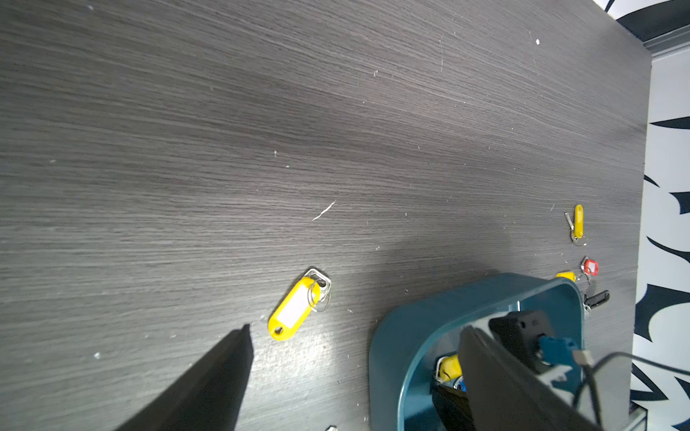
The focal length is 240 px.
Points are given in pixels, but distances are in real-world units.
how far is it the spot at (567, 409) to the spot at (355, 338)
17.7 centimeters
what depth is the spot at (344, 130) at
20.6 centimeters
So how far is the spot at (344, 130) from the spot at (346, 155)?
2.0 centimeters
Checking: how far is the spot at (203, 44) from the spot at (342, 341)?
23.5 centimeters
